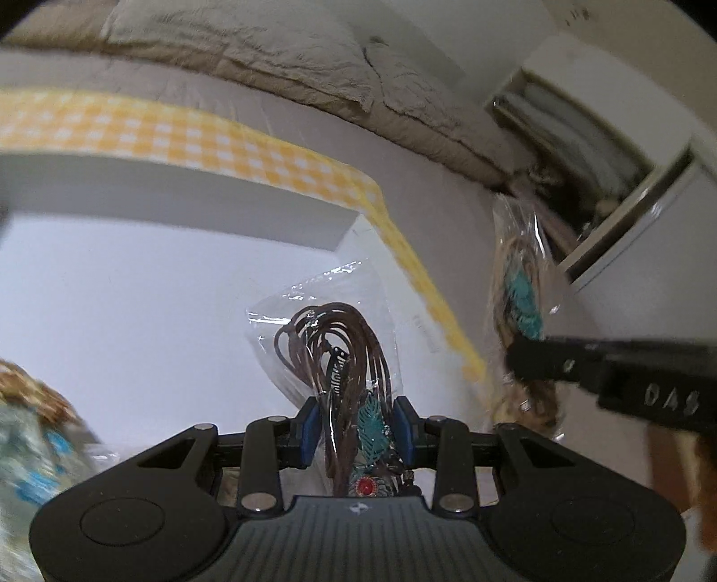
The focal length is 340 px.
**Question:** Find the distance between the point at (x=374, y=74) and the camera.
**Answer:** 76.2 cm

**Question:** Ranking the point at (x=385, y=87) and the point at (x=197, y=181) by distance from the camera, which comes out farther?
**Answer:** The point at (x=385, y=87)

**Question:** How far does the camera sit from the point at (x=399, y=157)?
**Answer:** 77.5 cm

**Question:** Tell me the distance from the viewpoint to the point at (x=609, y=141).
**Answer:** 87.6 cm

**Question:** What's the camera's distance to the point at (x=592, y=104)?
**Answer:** 87.7 cm

